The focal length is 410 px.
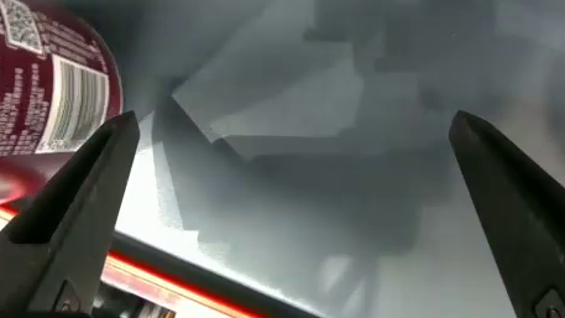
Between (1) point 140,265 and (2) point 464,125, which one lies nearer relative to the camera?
(2) point 464,125

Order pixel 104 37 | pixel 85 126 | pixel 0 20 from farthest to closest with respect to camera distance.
pixel 104 37 → pixel 85 126 → pixel 0 20

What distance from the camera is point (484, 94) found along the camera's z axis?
15.2cm

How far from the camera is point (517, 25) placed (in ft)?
0.501

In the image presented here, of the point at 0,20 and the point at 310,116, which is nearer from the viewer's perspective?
the point at 0,20

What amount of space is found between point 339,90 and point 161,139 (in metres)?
0.067

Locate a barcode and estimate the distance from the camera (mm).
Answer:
(78,103), 111 mm

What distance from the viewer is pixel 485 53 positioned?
0.499ft

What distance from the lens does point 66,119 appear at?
107 mm

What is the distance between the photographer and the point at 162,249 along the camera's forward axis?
0.487 feet

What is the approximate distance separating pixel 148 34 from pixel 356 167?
0.296 feet

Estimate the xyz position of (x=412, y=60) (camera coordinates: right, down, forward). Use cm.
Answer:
(4.8, -3.6, 15.0)

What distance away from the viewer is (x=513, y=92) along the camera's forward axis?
0.153 meters

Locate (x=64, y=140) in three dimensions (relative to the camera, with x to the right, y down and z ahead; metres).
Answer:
(-0.060, -0.005, 0.109)

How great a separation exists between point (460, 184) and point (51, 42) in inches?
5.55

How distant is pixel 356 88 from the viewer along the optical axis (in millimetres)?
149

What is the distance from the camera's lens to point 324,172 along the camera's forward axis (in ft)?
0.490

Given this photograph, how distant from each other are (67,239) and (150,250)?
72mm
